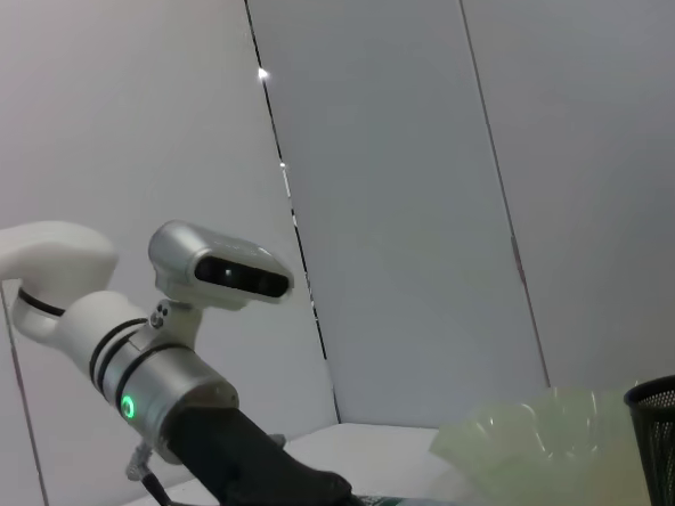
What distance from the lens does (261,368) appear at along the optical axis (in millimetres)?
966

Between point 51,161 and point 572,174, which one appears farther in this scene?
point 51,161

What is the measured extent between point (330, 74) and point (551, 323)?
43.3 cm

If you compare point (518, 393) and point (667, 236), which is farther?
point (518, 393)

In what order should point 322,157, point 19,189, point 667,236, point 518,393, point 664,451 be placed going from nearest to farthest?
point 664,451 < point 667,236 < point 518,393 < point 19,189 < point 322,157

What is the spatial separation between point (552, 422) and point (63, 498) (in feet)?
1.83

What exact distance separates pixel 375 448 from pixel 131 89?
558 millimetres

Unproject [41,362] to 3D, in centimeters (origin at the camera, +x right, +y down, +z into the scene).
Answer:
(-34.3, 12.8, 81.8)

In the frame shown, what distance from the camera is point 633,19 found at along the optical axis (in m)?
0.56

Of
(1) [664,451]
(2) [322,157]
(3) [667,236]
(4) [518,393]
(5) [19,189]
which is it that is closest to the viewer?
(1) [664,451]

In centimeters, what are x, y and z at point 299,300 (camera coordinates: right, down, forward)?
(-5.6, 7.0, 101.2)

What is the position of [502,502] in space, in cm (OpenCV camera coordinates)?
(12.6, 19.0, 52.8)

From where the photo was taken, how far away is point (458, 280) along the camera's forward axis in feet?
2.53

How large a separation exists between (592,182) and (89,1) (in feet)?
2.21

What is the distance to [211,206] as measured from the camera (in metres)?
0.96

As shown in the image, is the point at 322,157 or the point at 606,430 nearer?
the point at 606,430

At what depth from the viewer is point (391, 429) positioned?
904 millimetres

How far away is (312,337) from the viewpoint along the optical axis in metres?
1.01

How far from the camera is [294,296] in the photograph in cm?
101.0

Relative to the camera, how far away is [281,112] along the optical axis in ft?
3.31

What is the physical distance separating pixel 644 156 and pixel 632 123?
0.03 metres

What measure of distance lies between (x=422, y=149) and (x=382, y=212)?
10.9cm

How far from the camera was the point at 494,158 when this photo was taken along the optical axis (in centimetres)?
70.2
